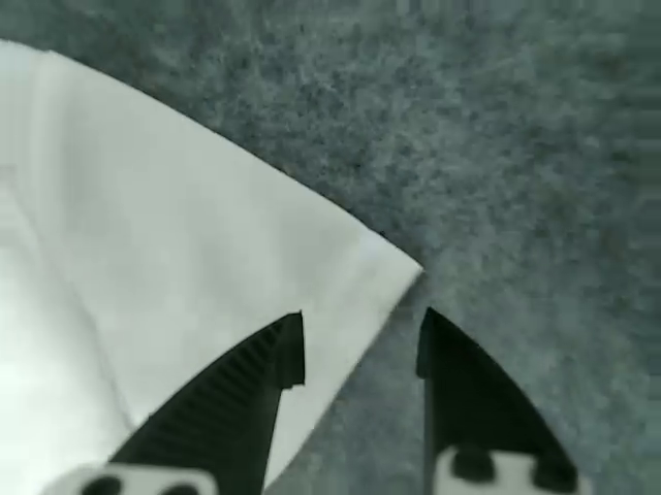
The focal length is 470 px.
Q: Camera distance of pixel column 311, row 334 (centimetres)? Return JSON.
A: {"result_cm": 13.6}
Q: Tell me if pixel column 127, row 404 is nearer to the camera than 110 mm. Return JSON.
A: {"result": false}
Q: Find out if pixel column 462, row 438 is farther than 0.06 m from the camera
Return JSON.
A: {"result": true}
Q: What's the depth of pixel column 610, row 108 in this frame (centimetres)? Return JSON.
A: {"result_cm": 11.3}
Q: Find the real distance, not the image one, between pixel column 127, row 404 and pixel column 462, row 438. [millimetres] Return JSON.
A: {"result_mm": 109}
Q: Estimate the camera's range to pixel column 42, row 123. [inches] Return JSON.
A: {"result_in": 4.9}
